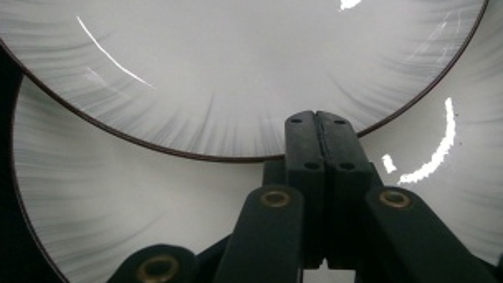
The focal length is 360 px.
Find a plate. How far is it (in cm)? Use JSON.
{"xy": [192, 37], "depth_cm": 16.3}
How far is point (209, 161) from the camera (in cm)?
13.3
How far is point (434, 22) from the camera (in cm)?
14.1
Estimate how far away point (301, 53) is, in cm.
16.2
